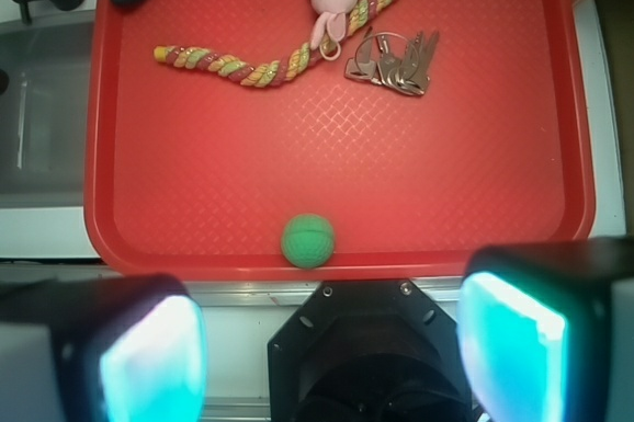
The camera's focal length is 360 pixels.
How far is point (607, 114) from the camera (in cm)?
30.0
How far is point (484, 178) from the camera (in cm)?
29.2
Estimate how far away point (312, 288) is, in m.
0.28
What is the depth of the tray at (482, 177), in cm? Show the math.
True size ~ 40.5 cm
Opposite edges: (90, 101), (584, 101)
Size in pixels = 584 - 90 = 494 px
Distance from the camera = focal length * true size / size in pixels = 360 * 40.5 / 494 = 29.5 cm
